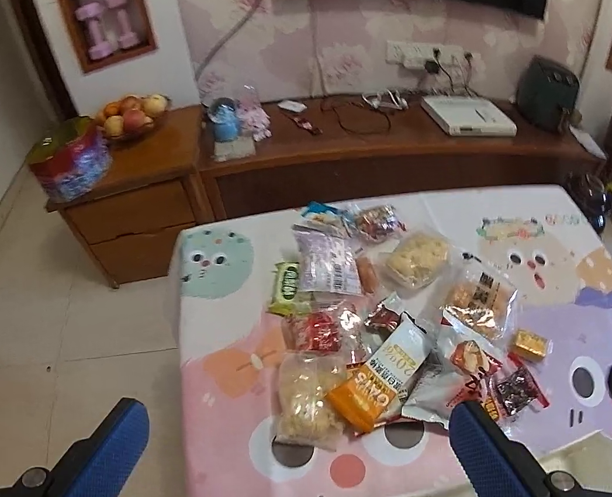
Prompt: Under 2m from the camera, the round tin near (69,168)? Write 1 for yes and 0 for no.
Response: 1

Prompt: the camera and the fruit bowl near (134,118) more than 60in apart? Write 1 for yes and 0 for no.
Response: 0

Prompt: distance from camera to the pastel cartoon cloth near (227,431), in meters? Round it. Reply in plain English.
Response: In this image, the depth of the pastel cartoon cloth near (227,431) is roughly 0.32m.

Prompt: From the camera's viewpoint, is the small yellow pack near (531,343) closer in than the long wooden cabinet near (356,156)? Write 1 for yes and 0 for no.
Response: 1

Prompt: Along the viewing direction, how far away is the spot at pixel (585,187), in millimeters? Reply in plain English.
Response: Looking through the camera, the spot at pixel (585,187) is about 1097mm away.

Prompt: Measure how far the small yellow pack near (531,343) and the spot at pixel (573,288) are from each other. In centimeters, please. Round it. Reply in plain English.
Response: The small yellow pack near (531,343) and the spot at pixel (573,288) sit about 15cm from each other.

